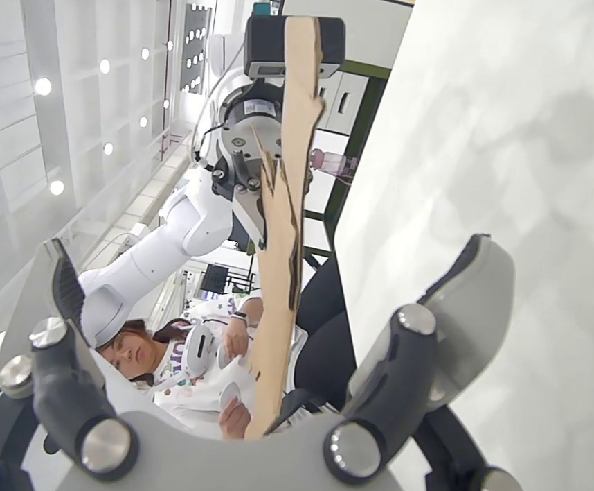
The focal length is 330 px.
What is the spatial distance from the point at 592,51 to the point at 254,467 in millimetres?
315

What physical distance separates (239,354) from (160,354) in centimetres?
26.7

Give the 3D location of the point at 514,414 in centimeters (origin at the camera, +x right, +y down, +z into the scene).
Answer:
(15.5, 12.0, 25.5)

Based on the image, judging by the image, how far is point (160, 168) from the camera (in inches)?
262.06

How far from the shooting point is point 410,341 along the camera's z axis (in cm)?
7.5

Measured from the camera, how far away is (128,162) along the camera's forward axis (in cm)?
605.4

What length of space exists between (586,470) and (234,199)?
272 millimetres

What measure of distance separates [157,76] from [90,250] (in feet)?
12.15

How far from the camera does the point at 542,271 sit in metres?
0.25

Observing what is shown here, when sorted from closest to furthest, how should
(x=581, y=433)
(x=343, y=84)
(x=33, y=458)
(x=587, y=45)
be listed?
(x=581, y=433) → (x=587, y=45) → (x=33, y=458) → (x=343, y=84)

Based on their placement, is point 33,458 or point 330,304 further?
point 330,304

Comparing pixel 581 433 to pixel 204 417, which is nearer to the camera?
pixel 581 433

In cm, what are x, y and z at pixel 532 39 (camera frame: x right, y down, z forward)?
(20.0, -17.2, 27.5)

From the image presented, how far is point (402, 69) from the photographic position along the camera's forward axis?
1.703ft

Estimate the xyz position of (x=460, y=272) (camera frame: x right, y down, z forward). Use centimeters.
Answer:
(4.0, 0.6, 8.7)

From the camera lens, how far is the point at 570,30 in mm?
239

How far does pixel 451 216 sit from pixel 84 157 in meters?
6.07

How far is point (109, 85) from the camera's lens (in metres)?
4.90

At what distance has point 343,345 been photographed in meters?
0.77

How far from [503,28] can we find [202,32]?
6852 mm

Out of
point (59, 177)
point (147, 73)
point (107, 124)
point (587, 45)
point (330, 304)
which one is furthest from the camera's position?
point (147, 73)

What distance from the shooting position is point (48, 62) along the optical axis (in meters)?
3.77
